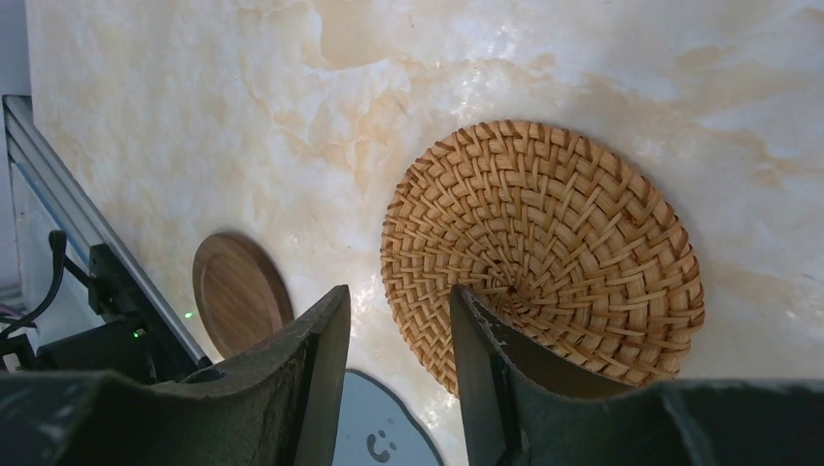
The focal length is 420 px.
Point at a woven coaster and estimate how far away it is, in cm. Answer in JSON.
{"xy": [528, 218], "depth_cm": 13.0}
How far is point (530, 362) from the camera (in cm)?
8.1
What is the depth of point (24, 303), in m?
0.553
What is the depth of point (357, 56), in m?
0.160
